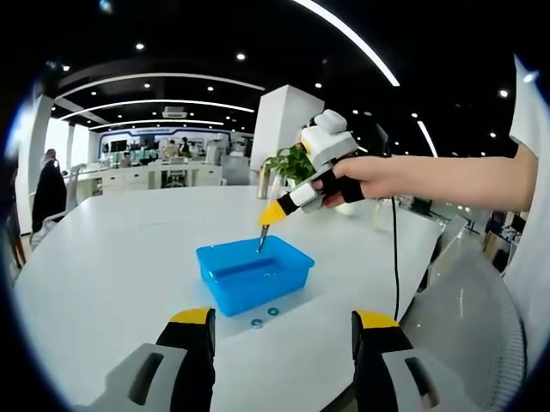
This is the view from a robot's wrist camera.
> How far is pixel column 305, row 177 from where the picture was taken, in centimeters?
About 75.2 cm from the camera.
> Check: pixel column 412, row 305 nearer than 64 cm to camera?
Yep.
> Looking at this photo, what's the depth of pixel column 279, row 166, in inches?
Somewhere near 30.6 in.
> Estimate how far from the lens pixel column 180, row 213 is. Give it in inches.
Maybe 22.5 in.
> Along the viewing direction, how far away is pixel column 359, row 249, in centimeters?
50.0 cm or so.
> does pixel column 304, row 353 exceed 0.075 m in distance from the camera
Yep.
